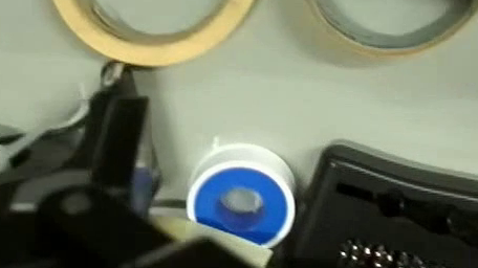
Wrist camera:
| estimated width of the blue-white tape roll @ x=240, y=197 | 55 millimeters |
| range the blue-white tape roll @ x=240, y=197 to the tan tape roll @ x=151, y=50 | 91 millimeters |
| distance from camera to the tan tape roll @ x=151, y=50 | 390 millimeters |
